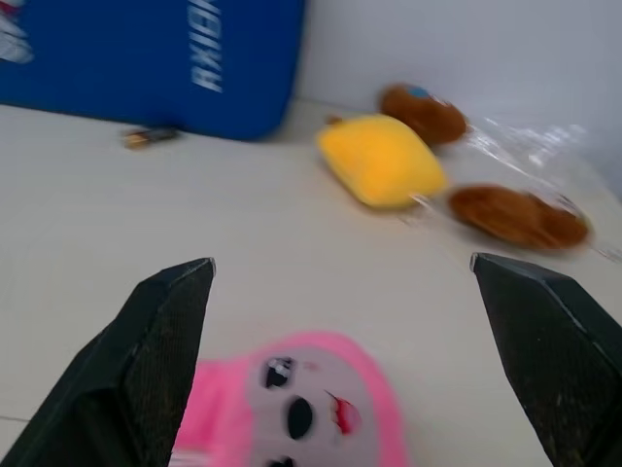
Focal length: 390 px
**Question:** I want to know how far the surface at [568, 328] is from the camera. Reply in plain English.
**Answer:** Looking through the camera, the surface at [568, 328] is about 6.6 centimeters away.

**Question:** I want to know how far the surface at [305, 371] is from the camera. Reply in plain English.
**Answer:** Looking through the camera, the surface at [305, 371] is about 14.8 centimeters away.

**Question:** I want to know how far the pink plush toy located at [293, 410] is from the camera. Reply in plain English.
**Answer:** Looking through the camera, the pink plush toy located at [293, 410] is about 13.6 centimeters away.

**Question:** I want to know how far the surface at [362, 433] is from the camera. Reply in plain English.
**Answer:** Looking through the camera, the surface at [362, 433] is about 13.5 centimeters away.

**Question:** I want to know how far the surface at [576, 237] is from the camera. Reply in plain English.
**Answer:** Looking through the camera, the surface at [576, 237] is about 30.3 centimeters away.

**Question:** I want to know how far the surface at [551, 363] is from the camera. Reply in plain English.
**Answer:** Looking through the camera, the surface at [551, 363] is about 7.0 centimeters away.

